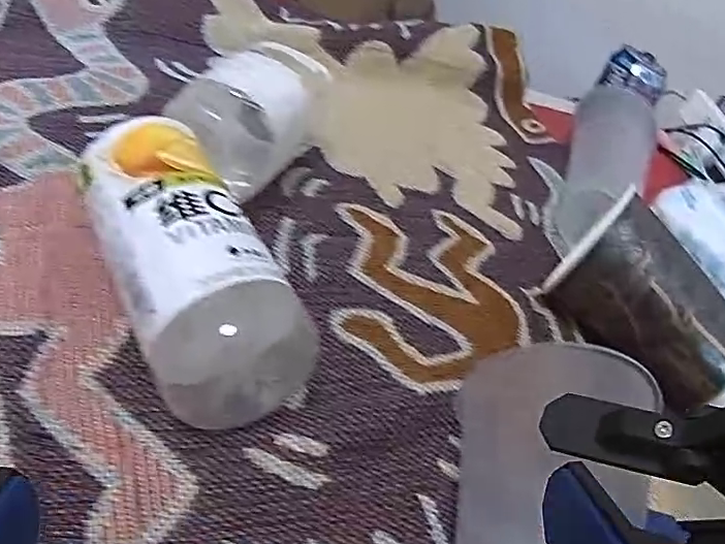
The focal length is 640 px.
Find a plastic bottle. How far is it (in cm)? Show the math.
Position in the image: (227, 338)
Edges: (124, 303), (257, 237)
Span in pixels = sqrt((257 - 124)^2 + (303 - 237)^2) = 148 px
Actual span: about 5.6 cm
Depth = focal length * actual span / span in pixels = 640 * 5.6 / 148 = 24.2 cm
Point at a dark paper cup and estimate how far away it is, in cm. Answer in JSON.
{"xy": [629, 282], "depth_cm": 31.8}
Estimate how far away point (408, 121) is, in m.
0.49
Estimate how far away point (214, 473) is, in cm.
23.6
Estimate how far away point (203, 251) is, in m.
0.23
